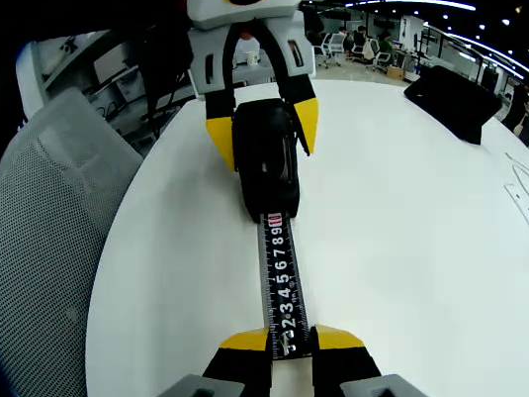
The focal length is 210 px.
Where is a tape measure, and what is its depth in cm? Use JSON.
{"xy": [283, 299], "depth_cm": 12.7}
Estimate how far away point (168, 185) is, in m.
0.221
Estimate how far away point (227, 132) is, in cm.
14.6
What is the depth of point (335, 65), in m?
3.589
